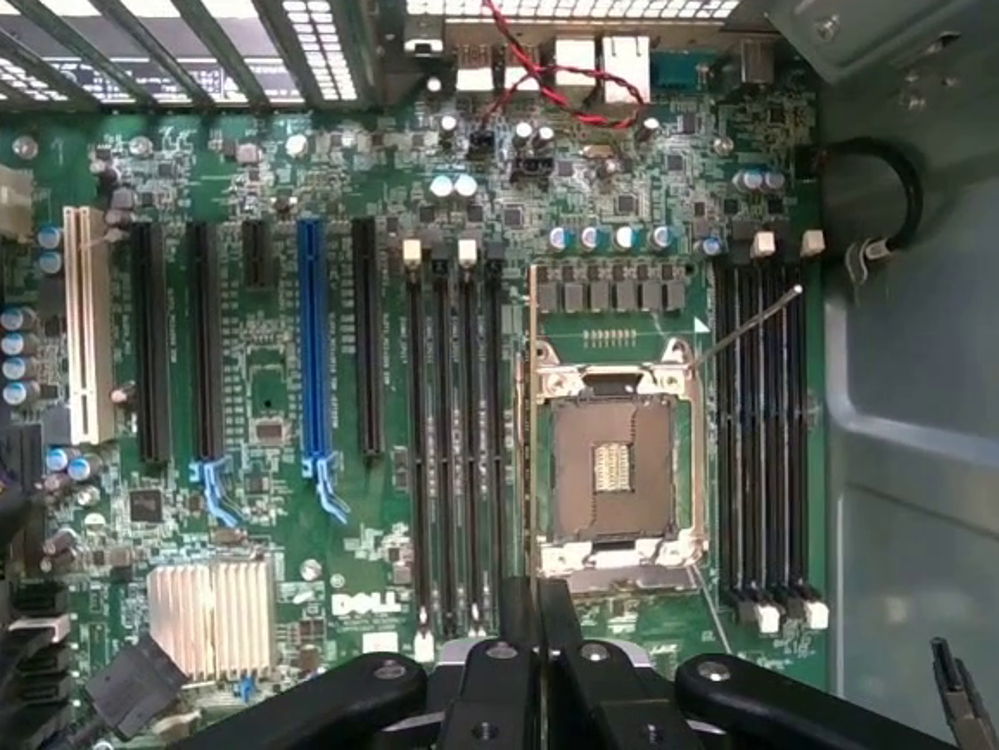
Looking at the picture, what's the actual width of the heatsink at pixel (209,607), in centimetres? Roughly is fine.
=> 5 cm
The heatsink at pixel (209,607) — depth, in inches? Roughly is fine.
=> 10 in
